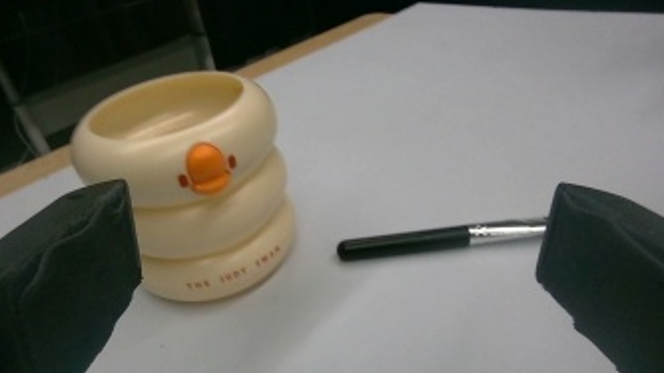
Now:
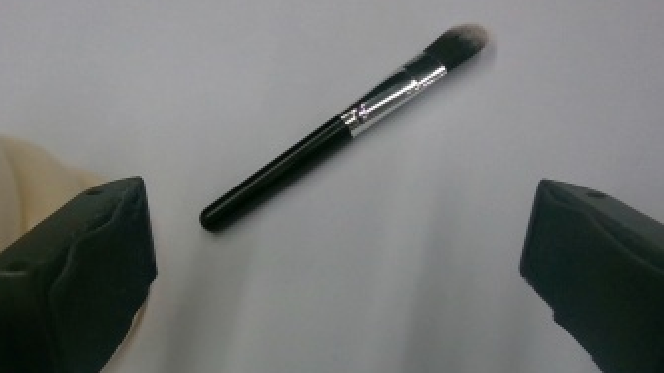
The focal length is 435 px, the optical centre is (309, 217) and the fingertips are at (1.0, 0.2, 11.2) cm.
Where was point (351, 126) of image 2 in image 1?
[472, 236]
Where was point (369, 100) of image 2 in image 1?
[492, 226]
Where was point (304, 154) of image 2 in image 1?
[432, 239]
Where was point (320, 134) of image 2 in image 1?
[448, 232]
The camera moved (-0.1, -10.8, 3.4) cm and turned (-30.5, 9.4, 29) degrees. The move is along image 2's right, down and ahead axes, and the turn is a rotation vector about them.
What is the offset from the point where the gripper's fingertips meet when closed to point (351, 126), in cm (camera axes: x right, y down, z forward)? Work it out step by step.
Match in image 1: (472, 236)
Lens distortion: small
Without the rotation = (472, 236) rotated by (30.5, -9.4, -29) degrees = (341, -78)
Disparity in y = -78 - 126 = -204 px
Pixels from centre = -78 - 217 = -295 px
Depth = (focal length * move down - pixels from centre * move ahead) / disparity = (435 * (-10.8) - (-295) * 3.4) / (-204) = (-4698 - (-1003)) / (-204) = -3695 / (-204) = 18.1 cm
Right of the camera = (x - centre x) * depth / focal length = (351 - 309) * 18.1 / 435 = 1.7 cm
Down from the camera = (y - centre y) * depth / focal length = (126 - 217) * 18.1 / 435 = -3.8 cm
Offset = (right, down, depth) - fingertips = (1.7, -3.8, 18.1) - (1.0, 0.2, 11.2) = (0.7, -4.0, 6.9) cm
Between the fingers? no
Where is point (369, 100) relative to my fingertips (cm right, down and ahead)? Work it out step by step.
Match in image 1: (492, 226)
Lens distortion: small
Without the rotation = (492, 226) rotated by (30.5, -9.4, -29) degrees = (356, -102)
Disparity in y = -102 - 100 = -202 px
Pixels from centre = -102 - 217 = -319 px
Depth = (focal length * move down - pixels from centre * move ahead) / disparity = (435 * (-10.8) - (-319) * 3.4) / (-202) = (-4698 - (-1084.6)) / (-202) = -3613.4 / (-202) = 17.9 cm
Right of the camera = (x - centre x) * depth / focal length = (369 - 309) * 17.9 / 435 = 2.5 cm
Down from the camera = (y - centre y) * depth / focal length = (100 - 217) * 17.9 / 435 = -4.8 cm
Offset = (right, down, depth) - fingertips = (2.5, -4.8, 17.9) - (1.0, 0.2, 11.2) = (1.5, -5.0, 6.7) cm
Between the fingers? no
